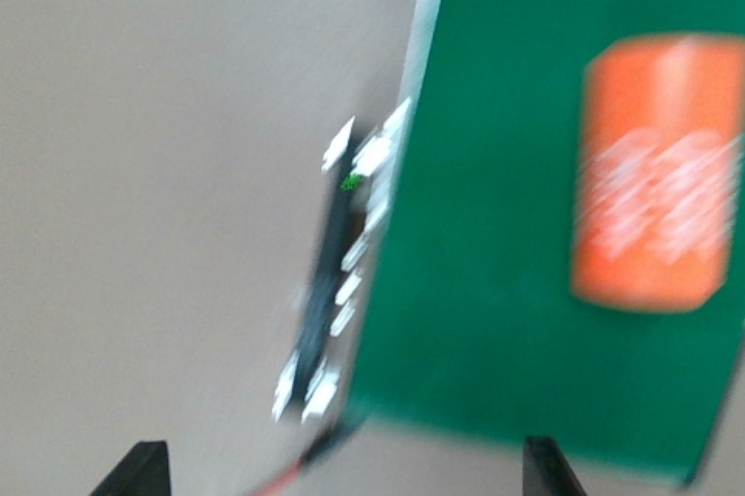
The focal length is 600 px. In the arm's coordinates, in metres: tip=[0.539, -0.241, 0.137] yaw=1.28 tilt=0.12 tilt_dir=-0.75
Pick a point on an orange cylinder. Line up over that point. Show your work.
Orange cylinder: pixel (666, 96)
Spot straight below the gripper: (372, 343)
Gap right in the picture: about 0.104 m
Gap up in the picture: about 0.095 m
Picture right, in the arm's axes = (cos(yaw), sin(yaw)) = (cos(1.28), sin(1.28)) = (0.287, 0.958)
Picture up, in the arm's axes = (-sin(yaw), cos(yaw)) = (-0.958, 0.287)
Move = gap right * picture right + gap up * picture up = 0.104 * (0.287, 0.958) + 0.095 * (-0.958, 0.287) = (-0.061, 0.127) m
Goal = tip + move = (0.539, -0.241) + (-0.061, 0.127) = (0.478, -0.114) m
Length of the move = sqrt((-0.061)^2 + 0.127^2) = 0.141 m
Lined up before moving (within 0.02 m)? 0.141 >= 0.02, so no
